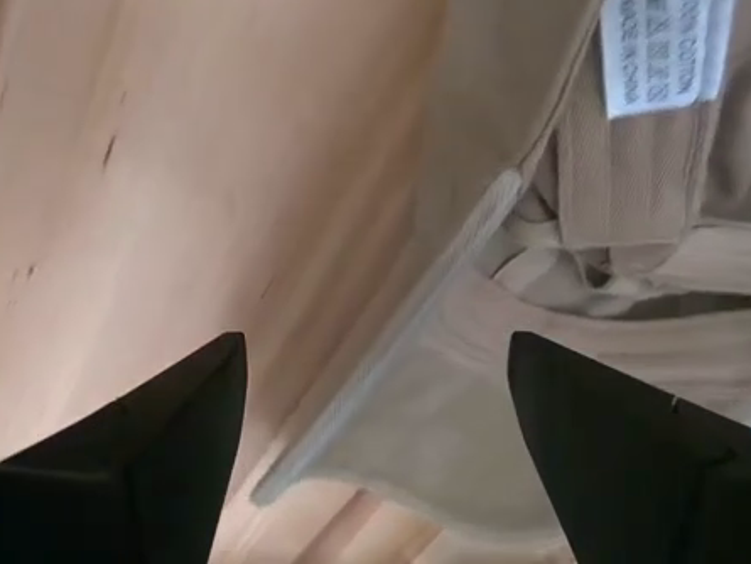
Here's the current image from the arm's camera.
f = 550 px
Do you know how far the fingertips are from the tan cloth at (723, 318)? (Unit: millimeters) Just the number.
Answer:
149
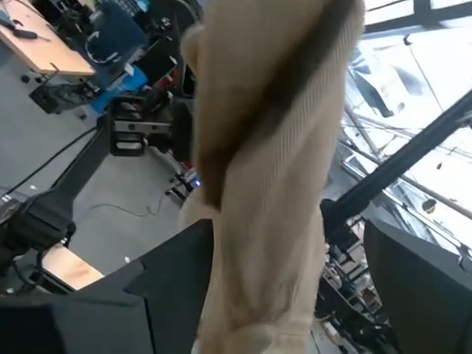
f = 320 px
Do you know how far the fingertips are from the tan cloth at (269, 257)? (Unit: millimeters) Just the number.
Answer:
11
